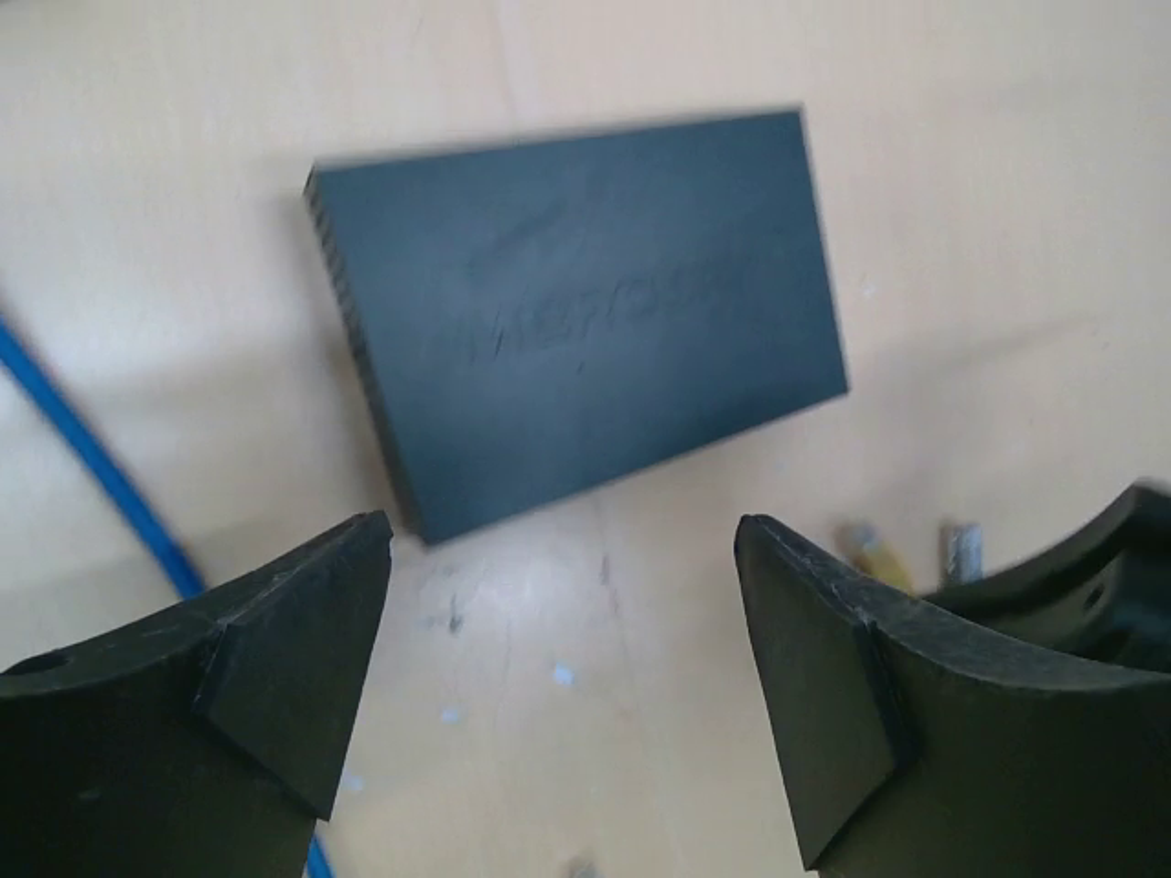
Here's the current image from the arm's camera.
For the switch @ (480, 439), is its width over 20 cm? No
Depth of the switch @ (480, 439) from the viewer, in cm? 19.5 cm
